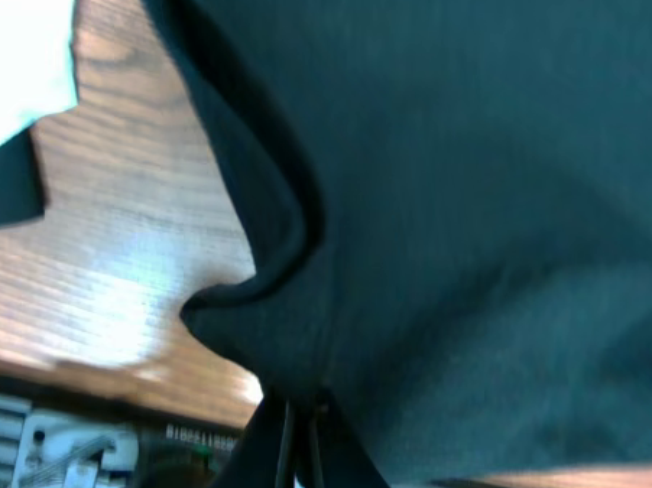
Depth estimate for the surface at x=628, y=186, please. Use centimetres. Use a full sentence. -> From the viewpoint of this photo, the surface at x=628, y=186 is 26.0 cm away.
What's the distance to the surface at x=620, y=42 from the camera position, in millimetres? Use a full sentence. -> The distance between the lens and the surface at x=620, y=42 is 232 mm.
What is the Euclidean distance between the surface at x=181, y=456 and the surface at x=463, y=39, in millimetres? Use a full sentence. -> distance from the surface at x=181, y=456 to the surface at x=463, y=39 is roughly 268 mm
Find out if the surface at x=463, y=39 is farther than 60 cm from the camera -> No.
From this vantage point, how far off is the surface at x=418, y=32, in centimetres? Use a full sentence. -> The range from the camera to the surface at x=418, y=32 is 22.4 cm.
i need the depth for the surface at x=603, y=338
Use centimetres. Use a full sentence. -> The depth of the surface at x=603, y=338 is 28.7 cm.
